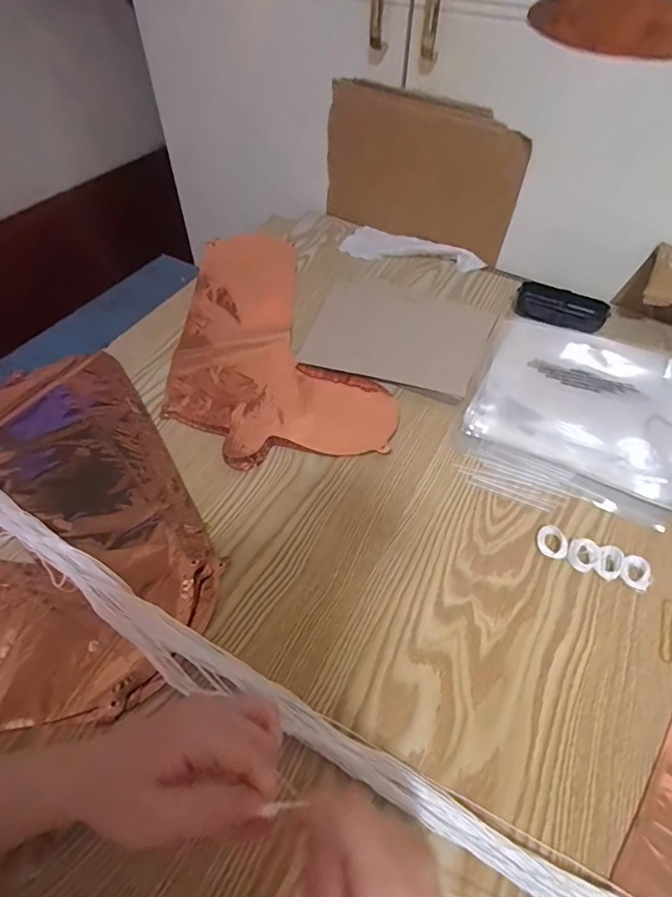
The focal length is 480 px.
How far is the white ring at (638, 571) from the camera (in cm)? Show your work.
Edge pixels: (636, 555), (636, 591)
Actual size ≈ 3.0 cm
Size in pixels = 591 - 555 = 36 px
Depth = focal length · actual size / size in pixels = 480 · 3.0 / 36 = 40.0 cm
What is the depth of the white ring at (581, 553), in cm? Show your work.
Edge pixels: (583, 538), (583, 573)
Actual size ≈ 3.0 cm
Size in pixels = 573 - 538 = 35 px
Depth = focal length · actual size / size in pixels = 480 · 3.0 / 35 = 41.1 cm
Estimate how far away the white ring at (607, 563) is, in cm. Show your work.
Edge pixels: (614, 546), (605, 580)
Actual size ≈ 2.9 cm
Size in pixels = √((614 - 605)² + (580 - 546)²) = 35 px
Depth = focal length · actual size / size in pixels = 480 · 2.9 / 35 = 39.8 cm
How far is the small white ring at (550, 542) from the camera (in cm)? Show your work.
Edge pixels: (552, 525), (552, 559)
Actual size ≈ 2.9 cm
Size in pixels = 559 - 525 = 34 px
Depth = focal length · actual size / size in pixels = 480 · 2.9 / 34 = 40.9 cm
